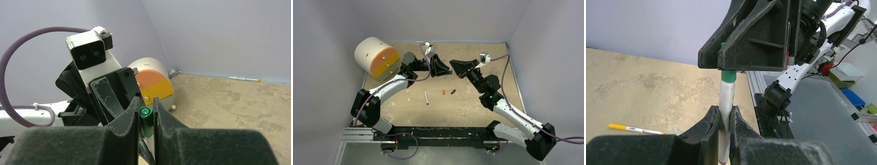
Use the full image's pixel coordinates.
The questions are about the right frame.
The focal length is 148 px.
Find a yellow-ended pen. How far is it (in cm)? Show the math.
Location: (633, 128)
Edges: (608, 125), (663, 133)
Span in the image = sqrt((663 - 608)^2 + (133 - 125)^2) = 56 px
Physical span ≈ 14.5 cm
Depth = focal length * physical span / span in the image = 148 * 14.5 / 56 = 38.3 cm
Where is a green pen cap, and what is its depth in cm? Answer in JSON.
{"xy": [728, 75], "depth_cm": 11.4}
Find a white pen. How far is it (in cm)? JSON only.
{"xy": [726, 99], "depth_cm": 12.4}
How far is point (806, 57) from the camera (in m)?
0.262
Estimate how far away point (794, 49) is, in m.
0.157
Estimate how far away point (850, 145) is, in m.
0.581
